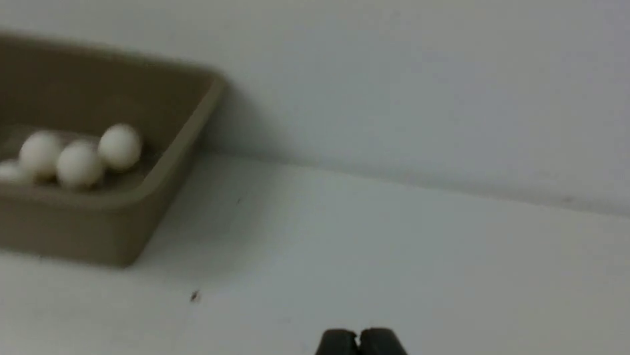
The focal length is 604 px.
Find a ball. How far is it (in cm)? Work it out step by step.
Pixel: (79, 163)
Opposite edges: (57, 174), (99, 156)
Size in pixels = √((99 - 57)² + (174 - 156)²) = 46 px
Actual size ≈ 4.1 cm
Distance = focal length · actual size / size in pixels = 604 · 4.1 / 46 = 53.8 cm
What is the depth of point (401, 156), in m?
0.648
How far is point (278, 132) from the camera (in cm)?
65.0
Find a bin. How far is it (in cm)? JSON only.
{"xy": [64, 229], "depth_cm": 48.1}
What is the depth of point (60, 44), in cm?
61.1
